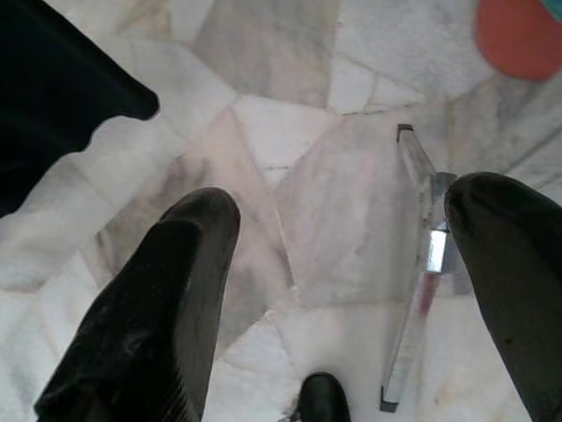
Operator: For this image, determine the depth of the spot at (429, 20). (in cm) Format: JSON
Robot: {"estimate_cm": 69.3}
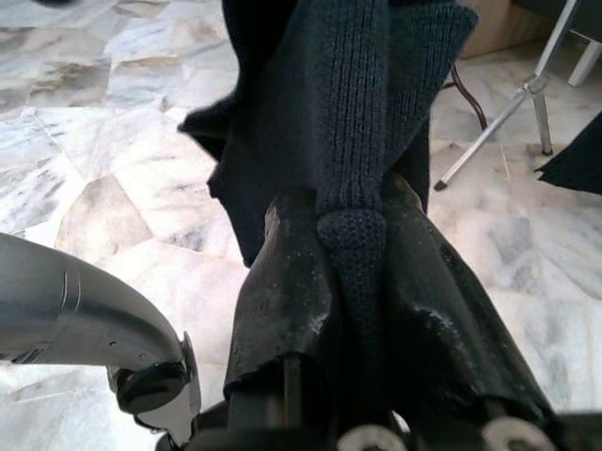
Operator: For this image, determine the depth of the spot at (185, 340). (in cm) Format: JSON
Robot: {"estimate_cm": 49.6}
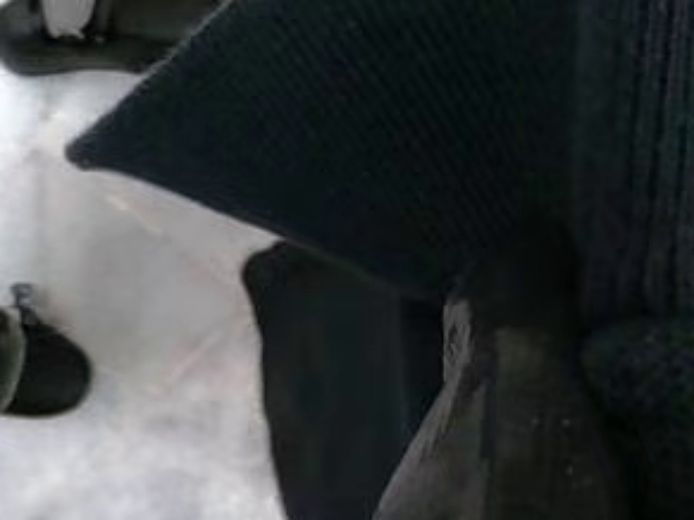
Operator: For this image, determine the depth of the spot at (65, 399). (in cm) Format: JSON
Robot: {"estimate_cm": 75.0}
